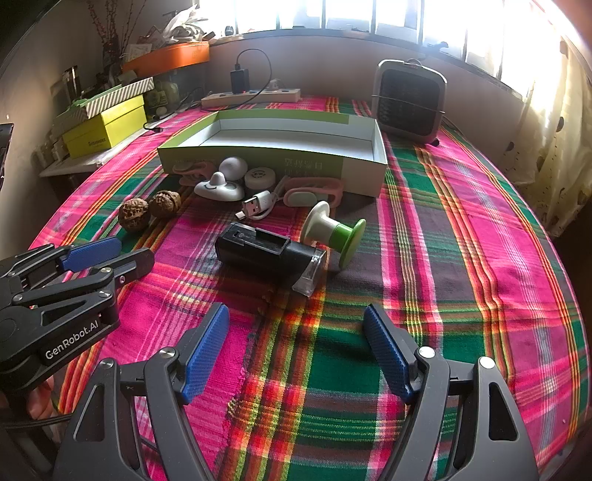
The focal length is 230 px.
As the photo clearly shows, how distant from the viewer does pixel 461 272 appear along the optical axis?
13.8cm

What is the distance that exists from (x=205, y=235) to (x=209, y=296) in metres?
0.055

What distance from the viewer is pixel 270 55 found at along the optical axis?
489mm

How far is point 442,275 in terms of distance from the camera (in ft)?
0.450

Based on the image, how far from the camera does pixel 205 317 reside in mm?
96

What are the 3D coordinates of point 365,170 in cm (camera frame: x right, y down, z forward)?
(6.0, -6.5, 17.8)

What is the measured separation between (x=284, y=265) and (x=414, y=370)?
8.3cm

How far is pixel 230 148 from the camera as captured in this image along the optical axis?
191 millimetres

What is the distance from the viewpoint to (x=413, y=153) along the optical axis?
0.889 ft

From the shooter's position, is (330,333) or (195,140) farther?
(195,140)

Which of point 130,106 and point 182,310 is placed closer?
point 182,310

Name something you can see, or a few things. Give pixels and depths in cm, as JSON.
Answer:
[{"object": "counter", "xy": [462, 259], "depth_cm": 14.7}]

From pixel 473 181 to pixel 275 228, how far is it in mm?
283

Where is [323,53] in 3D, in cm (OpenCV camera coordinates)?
(8.3, -54.2, 45.7)

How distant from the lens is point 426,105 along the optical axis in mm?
249

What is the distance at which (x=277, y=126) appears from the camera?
0.301m

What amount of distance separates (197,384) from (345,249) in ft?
0.339

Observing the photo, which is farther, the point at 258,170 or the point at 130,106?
the point at 130,106
